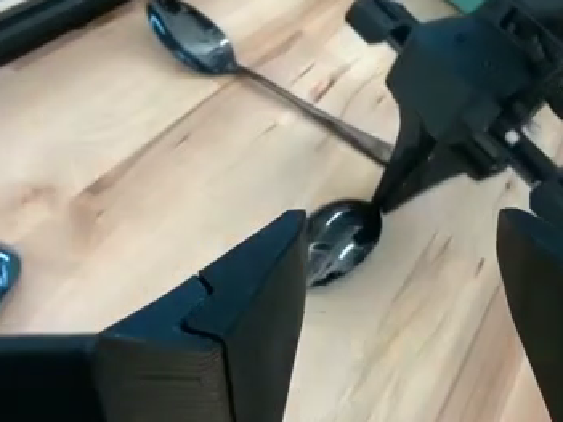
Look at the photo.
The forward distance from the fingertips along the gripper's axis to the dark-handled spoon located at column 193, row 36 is ten inches.
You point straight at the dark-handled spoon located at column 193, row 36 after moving five inches left and zero inches up.
